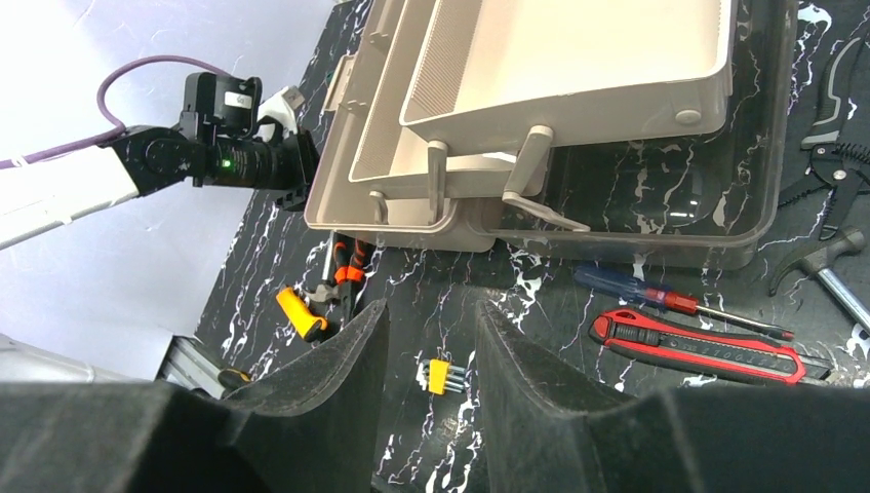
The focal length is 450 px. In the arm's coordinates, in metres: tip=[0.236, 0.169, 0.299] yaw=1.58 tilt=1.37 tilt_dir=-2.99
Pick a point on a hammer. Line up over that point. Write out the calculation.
Hammer: pixel (814, 257)
Spot straight below the gripper: (628, 396)
Gap right in the picture ≈ 0.146 m
Gap up in the picture ≈ 0.080 m
Picture right, in the arm's axes = (cos(yaw), sin(yaw)) = (cos(1.58), sin(1.58)) = (-0.009, 1.000)
Picture up, in the arm's axes = (-sin(yaw), cos(yaw)) = (-1.000, -0.009)
Move = gap right × picture right + gap up × picture up = 0.146 × (-0.009, 1.000) + 0.080 × (-1.000, -0.009) = (-0.081, 0.145) m
New position = tip + move = (0.236, 0.169) + (-0.081, 0.145) = (0.155, 0.314) m
Distance to move = √((-0.081)² + 0.145²) = 0.166 m
Lined up before the move (within 0.02 m)? 0.166 ≥ 0.02, so no
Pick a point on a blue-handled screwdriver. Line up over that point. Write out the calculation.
Blue-handled screwdriver: pixel (638, 292)
Spot straight below the gripper: (628, 396)
Gap right in the picture ≈ 0.027 m
Gap up in the picture ≈ 0.080 m
Picture right, in the arm's axes = (cos(yaw), sin(yaw)) = (cos(1.58), sin(1.58)) = (-0.009, 1.000)
Picture up, in the arm's axes = (-sin(yaw), cos(yaw)) = (-1.000, -0.009)
Move = gap right × picture right + gap up × picture up = 0.027 × (-0.009, 1.000) + 0.080 × (-1.000, -0.009) = (-0.080, 0.026) m
New position = tip + move = (0.236, 0.169) + (-0.080, 0.026) = (0.156, 0.195) m
Distance to move = √((-0.080)² + 0.026²) = 0.084 m
Lined up before the move (within 0.02 m)? 0.084 ≥ 0.02, so no
